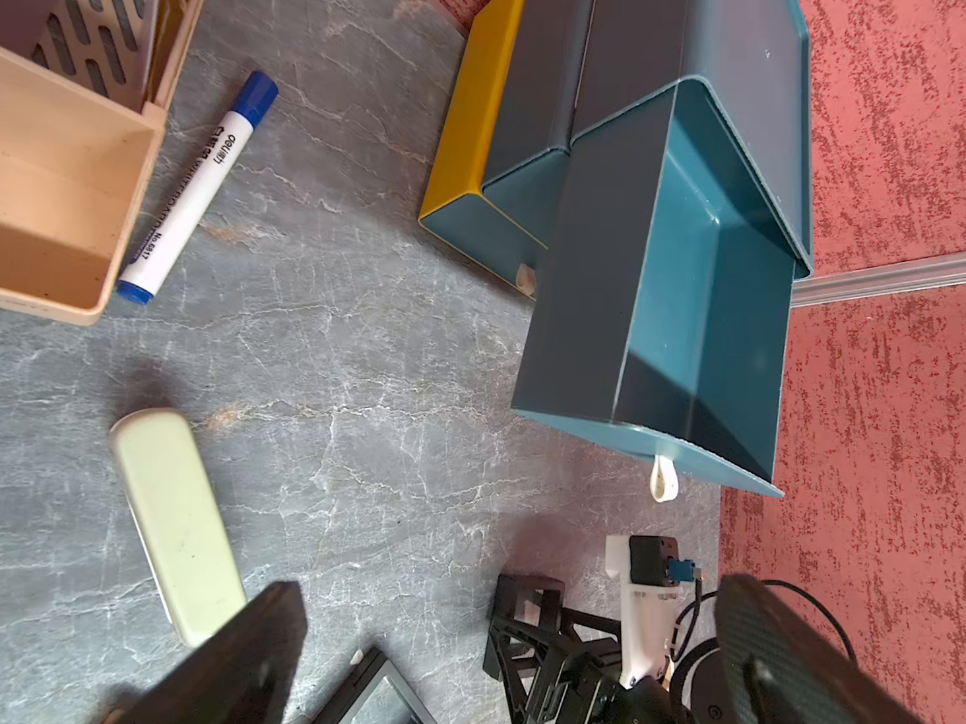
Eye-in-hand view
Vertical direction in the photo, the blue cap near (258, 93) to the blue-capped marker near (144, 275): down.
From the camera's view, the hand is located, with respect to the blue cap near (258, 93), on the right.
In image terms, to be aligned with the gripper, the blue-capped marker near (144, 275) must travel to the right.
